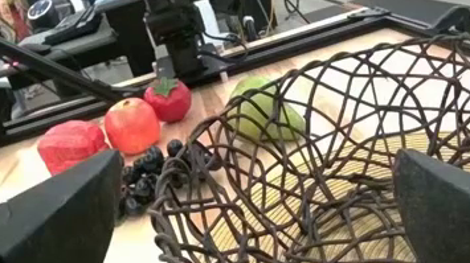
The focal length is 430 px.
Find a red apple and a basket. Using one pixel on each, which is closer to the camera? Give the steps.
Red apple: at (130, 123), depth ≈ 55.8 cm
Basket: at (289, 257), depth ≈ 30.5 cm
Compare the depths: 30.5 < 55.8
Answer: basket
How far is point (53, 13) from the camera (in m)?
2.279
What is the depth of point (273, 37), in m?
0.893
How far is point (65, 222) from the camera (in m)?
0.075
